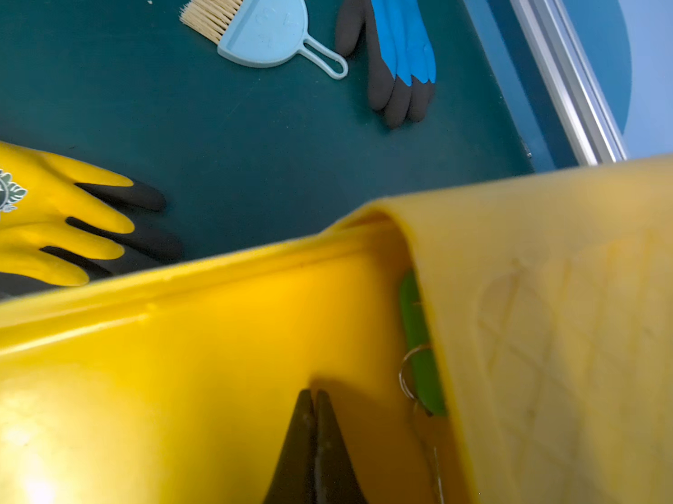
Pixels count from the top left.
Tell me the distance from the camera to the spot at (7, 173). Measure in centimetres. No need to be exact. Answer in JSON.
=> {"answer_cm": 16}
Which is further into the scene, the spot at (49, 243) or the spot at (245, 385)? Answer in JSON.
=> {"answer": "spot at (49, 243)"}
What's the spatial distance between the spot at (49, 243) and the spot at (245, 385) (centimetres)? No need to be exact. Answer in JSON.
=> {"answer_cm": 16}
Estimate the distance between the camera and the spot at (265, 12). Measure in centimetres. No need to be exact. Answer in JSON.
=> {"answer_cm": 28}
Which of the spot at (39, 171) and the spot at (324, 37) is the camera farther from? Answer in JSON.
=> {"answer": "spot at (324, 37)"}
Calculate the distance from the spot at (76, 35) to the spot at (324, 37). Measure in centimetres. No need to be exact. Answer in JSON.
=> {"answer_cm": 22}
